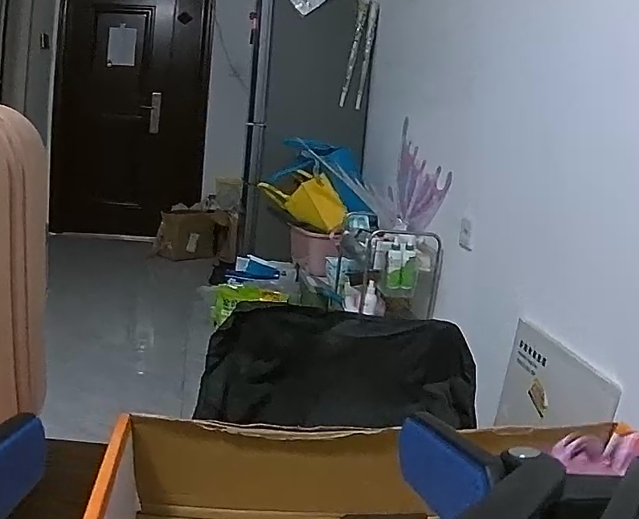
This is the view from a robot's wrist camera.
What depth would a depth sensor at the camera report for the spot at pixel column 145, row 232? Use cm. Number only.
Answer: 450
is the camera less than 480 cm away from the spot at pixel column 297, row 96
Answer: Yes.
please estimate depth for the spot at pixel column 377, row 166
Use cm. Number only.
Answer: 265
